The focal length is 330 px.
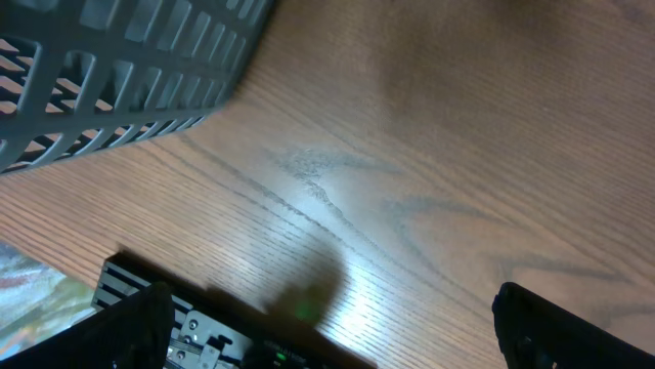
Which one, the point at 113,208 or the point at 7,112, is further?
the point at 113,208

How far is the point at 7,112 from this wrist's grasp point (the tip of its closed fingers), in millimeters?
137

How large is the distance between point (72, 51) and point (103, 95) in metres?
0.034

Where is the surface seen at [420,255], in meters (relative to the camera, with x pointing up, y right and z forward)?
(-0.065, 0.085, 0.310)

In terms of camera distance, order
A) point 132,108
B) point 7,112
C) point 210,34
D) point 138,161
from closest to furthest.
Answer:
point 7,112 < point 132,108 < point 210,34 < point 138,161

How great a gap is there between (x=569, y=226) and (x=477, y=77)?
15.3cm

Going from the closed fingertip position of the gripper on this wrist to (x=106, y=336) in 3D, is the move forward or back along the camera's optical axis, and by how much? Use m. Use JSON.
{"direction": "back", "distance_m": 0.024}

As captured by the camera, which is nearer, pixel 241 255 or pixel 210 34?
pixel 210 34

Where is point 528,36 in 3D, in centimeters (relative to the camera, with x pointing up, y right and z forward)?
(12.1, 16.2, 26.8)

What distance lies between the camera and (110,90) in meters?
0.155

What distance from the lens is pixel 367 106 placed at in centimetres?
29.3

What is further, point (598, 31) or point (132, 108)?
point (598, 31)

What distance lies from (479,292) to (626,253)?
0.128 metres

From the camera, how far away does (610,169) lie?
0.908 feet

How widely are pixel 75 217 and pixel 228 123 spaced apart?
203mm

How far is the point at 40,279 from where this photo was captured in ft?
1.214

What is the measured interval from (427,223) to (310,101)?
0.153 metres

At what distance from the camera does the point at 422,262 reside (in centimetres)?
31.1

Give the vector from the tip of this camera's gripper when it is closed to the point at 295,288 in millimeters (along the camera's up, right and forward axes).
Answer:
(-69, -33, 237)

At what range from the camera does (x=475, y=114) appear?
283 millimetres

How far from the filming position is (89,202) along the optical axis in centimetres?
34.5

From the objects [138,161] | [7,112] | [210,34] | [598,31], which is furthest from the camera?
[138,161]

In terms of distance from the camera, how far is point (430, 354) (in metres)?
0.326

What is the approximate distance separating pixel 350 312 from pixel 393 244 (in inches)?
3.24

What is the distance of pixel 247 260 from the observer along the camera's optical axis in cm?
33.4

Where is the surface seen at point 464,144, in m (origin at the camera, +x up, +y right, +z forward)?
(0.036, 0.117, 0.288)

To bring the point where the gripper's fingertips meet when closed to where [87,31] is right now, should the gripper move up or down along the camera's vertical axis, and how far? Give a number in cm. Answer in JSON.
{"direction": "up", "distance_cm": 9.1}
